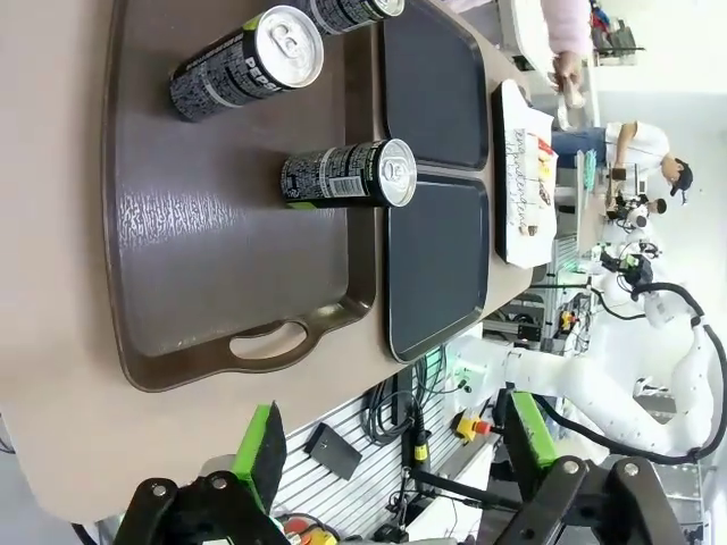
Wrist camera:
The surface at (178, 315) lies at roughly 12 in from the camera.
By my estimate, the surface at (384, 77) is 18 in from the camera.
The scene depth at the surface at (451, 528) is 44 in.
From the lens, the surface at (145, 333) is about 11 in away.
From the viewpoint, the surface at (713, 184) is farther than the surface at (289, 130) by approximately 101 in.
The camera sees the surface at (373, 395) at a depth of 30 in.
